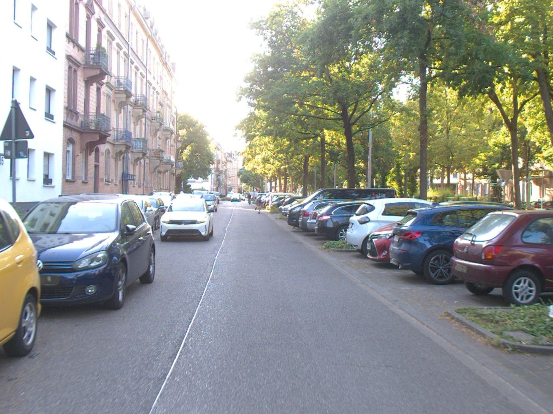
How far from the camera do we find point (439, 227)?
39.0 ft

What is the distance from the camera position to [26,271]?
595cm

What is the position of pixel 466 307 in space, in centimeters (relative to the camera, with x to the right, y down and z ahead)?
(261, 132, 870)

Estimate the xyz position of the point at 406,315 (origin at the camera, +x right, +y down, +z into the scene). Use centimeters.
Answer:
(180, 144, 879)

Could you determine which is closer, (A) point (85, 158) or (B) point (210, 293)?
(B) point (210, 293)

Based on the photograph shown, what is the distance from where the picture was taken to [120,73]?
158ft

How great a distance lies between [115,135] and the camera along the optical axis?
152ft

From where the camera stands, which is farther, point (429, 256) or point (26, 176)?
point (26, 176)

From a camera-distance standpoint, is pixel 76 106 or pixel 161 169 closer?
pixel 76 106

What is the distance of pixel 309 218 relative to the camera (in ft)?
87.7

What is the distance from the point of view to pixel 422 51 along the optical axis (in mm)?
19977

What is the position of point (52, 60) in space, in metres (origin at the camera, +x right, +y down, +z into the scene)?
(-10.70, -6.68, 30.48)

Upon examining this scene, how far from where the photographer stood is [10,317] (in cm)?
547

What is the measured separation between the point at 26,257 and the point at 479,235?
6816 millimetres

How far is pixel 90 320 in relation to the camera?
788cm

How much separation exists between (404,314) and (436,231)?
131 inches

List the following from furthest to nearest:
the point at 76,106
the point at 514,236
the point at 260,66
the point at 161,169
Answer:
the point at 161,169
the point at 76,106
the point at 260,66
the point at 514,236

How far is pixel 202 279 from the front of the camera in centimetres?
1176

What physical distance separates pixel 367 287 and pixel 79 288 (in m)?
5.45

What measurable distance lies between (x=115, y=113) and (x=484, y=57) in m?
34.4

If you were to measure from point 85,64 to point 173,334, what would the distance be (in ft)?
108

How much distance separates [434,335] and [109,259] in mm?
4177

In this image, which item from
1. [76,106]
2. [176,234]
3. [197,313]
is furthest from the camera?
[76,106]
